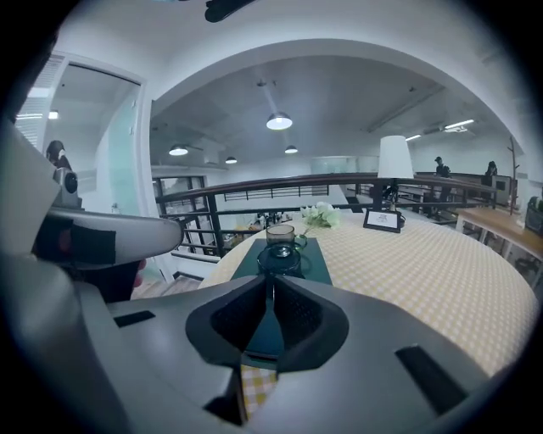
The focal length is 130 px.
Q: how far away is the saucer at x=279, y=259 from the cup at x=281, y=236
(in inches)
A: 1.6 in
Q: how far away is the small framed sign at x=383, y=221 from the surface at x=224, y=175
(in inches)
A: 233.6 in
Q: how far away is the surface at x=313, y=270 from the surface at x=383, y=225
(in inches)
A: 17.1 in
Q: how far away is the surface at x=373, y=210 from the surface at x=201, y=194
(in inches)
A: 46.9 in
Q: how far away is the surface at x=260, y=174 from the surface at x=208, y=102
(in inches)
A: 131.5 in
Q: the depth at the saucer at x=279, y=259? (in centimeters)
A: 20.9 cm
